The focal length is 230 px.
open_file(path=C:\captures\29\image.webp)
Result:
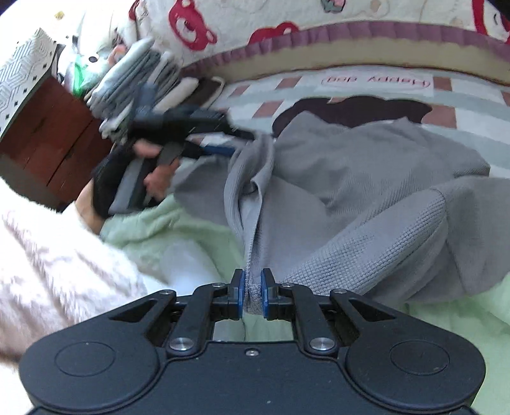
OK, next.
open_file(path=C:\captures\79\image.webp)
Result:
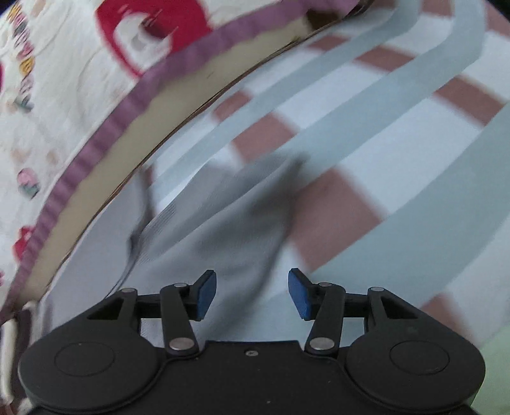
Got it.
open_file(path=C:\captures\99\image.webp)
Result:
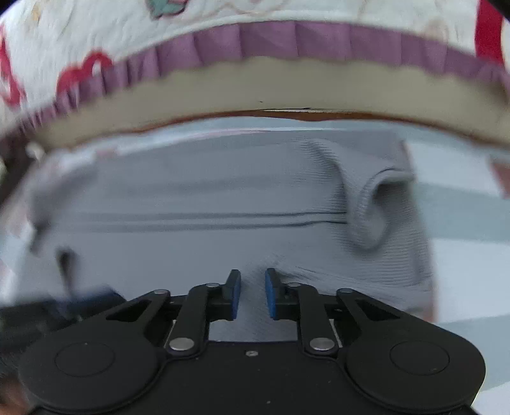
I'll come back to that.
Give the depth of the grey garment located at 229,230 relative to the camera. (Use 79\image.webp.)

Roughly 22.4 cm.

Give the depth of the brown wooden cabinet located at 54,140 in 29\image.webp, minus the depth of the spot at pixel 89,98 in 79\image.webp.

32.5 cm.

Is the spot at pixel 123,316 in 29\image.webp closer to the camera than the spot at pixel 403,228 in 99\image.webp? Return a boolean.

True

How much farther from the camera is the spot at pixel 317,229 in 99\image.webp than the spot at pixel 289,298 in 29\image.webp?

7.7 cm.

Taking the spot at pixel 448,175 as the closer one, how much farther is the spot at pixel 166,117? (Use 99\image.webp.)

Roughly 14.6 cm.

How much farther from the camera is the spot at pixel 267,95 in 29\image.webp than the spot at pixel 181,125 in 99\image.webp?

28.0 cm.

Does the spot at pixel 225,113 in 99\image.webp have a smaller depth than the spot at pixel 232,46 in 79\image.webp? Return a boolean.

True

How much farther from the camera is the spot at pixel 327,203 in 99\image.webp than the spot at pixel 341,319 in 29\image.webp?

10.4 cm.

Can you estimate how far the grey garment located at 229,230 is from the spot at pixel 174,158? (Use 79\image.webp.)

Roughly 26.3 cm.

